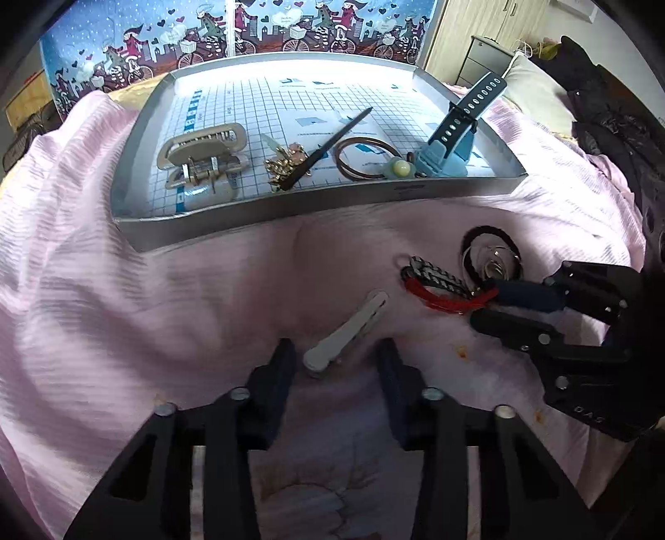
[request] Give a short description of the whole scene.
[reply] A shallow container of hair clips and other small accessories sits on wrinkled fabric, with a few more items lying in front of it. Black gripper jaws reach in from the bottom edge, and another black gripper comes in from the right. Behind are a patterned picture of cyclists, some cabinets and dark clothing.
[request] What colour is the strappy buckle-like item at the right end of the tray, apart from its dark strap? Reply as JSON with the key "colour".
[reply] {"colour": "blue"}
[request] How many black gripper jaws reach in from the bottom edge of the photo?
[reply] Two
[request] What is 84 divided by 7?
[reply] 12
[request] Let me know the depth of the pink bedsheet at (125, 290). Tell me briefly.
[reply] The depth of the pink bedsheet at (125, 290) is 10.7 cm.
